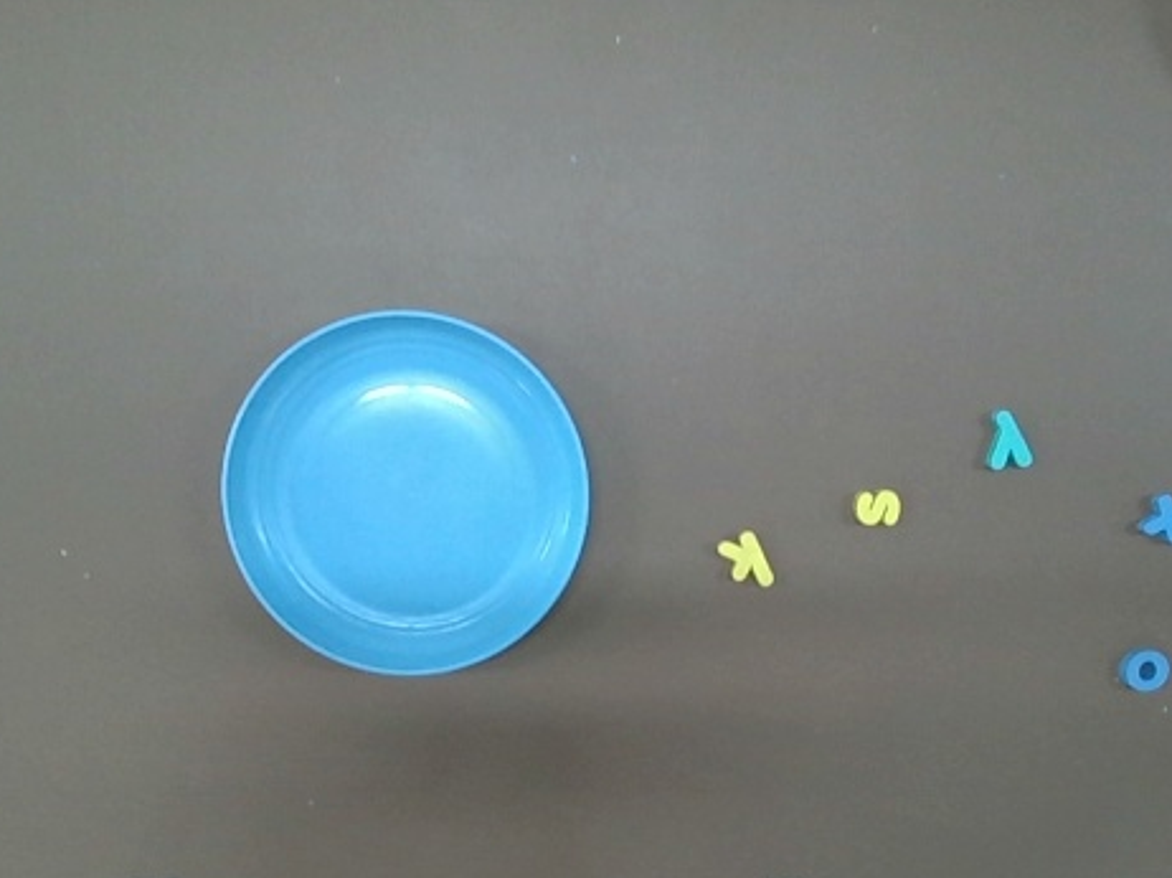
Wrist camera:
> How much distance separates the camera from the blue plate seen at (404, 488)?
54.5 centimeters.
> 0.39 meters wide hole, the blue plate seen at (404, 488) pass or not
Yes
